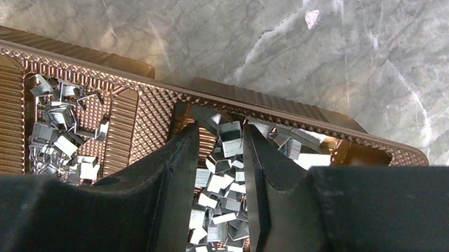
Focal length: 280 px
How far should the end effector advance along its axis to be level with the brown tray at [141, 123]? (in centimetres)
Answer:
0.8
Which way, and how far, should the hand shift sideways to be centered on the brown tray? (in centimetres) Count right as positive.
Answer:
-4.5
